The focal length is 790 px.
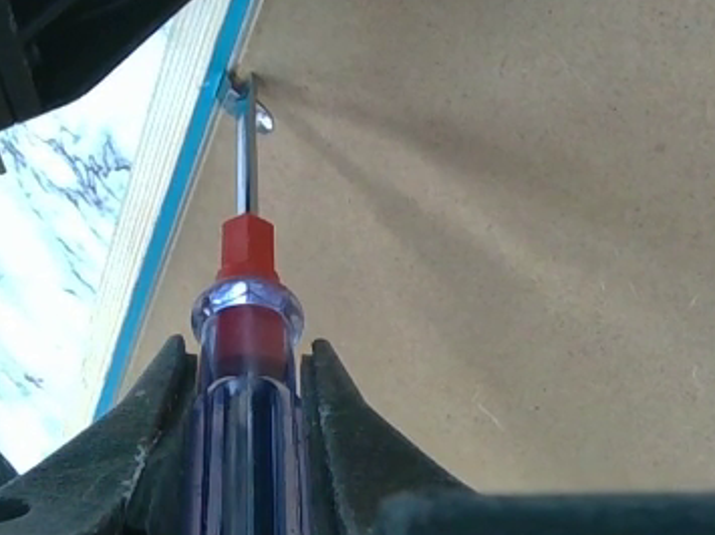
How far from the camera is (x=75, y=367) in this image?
32.6cm

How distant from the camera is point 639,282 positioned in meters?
0.174

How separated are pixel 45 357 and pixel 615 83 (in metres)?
0.268

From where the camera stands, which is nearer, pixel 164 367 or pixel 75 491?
pixel 75 491

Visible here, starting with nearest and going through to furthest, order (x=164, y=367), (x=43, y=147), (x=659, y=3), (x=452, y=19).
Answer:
1. (x=164, y=367)
2. (x=659, y=3)
3. (x=452, y=19)
4. (x=43, y=147)

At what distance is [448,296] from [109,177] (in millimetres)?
133

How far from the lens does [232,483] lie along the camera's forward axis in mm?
95

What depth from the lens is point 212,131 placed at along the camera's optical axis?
0.728ft

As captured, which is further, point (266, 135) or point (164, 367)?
point (266, 135)

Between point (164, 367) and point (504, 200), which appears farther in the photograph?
point (504, 200)

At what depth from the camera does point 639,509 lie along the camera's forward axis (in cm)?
3.4

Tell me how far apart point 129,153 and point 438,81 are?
4.79 inches

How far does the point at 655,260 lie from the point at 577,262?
0.66 inches

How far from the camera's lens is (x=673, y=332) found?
17.4 cm

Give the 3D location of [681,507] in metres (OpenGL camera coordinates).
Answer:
(0.014, -0.010, -0.034)

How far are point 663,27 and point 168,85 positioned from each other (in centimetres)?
13.5

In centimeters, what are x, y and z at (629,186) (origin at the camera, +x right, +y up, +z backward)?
(5.6, 1.7, -16.7)

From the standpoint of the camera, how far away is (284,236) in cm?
22.3

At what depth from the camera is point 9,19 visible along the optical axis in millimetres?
124

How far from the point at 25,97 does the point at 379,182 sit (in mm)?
89

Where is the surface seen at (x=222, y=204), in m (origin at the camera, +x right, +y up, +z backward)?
(-0.040, 0.019, -0.231)

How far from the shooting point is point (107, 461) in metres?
0.084

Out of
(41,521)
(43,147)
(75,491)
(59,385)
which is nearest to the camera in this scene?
(41,521)
